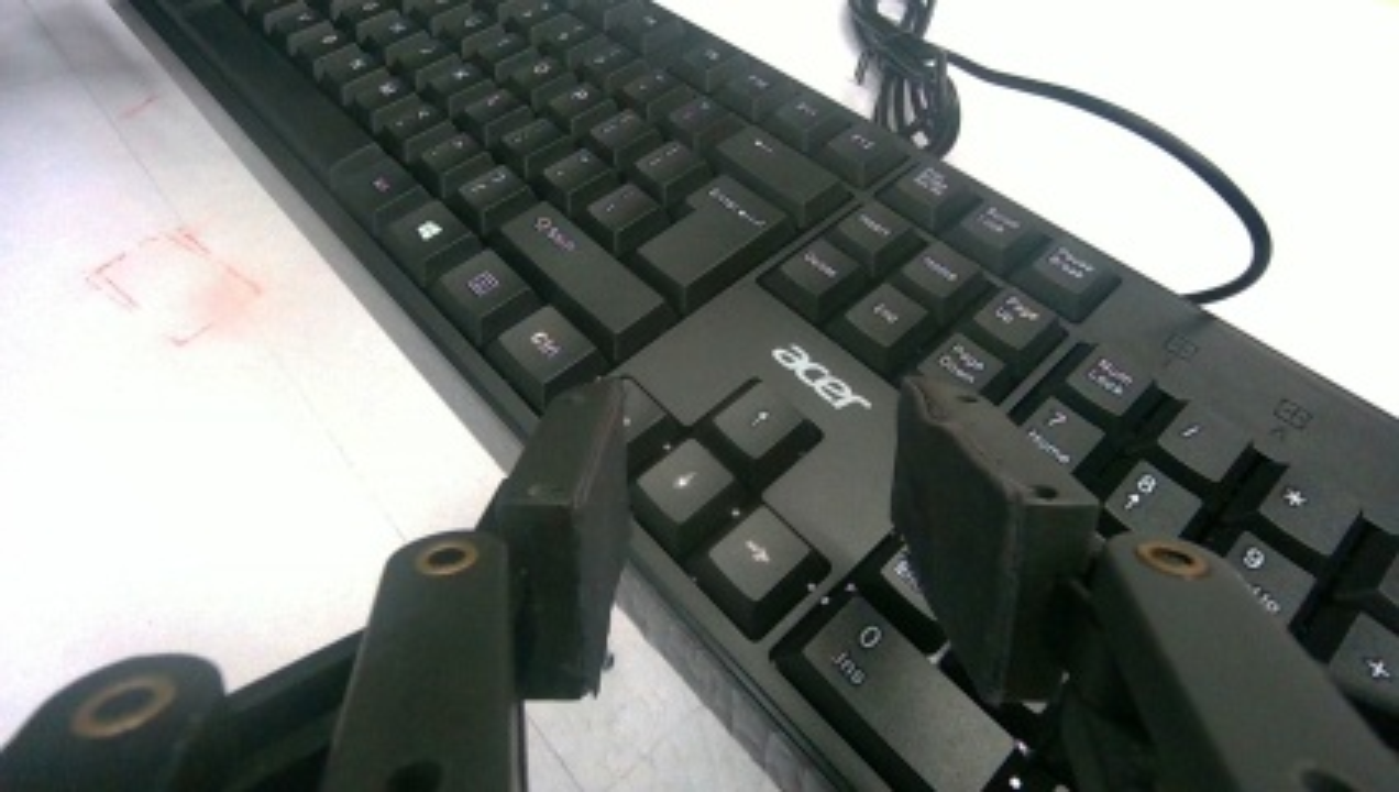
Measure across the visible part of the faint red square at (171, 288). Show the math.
Physical span ≈ 2.5 cm
Opposite edges: (145, 320), (205, 249)
Apparent span = √((205 − 145)² + (320 − 249)²) = 93 px
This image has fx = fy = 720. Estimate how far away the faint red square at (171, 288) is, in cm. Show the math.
Distance = focal length × physical span ÷ apparent span = 720 × 2.5 ÷ 93 = 19.4 cm
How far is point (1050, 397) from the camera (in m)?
0.139
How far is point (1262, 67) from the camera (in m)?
0.253
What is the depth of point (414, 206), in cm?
17.7
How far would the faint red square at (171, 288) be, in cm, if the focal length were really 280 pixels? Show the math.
Distance = focal length × physical span ÷ apparent span = 280 × 2.5 ÷ 93 = 7.5 cm
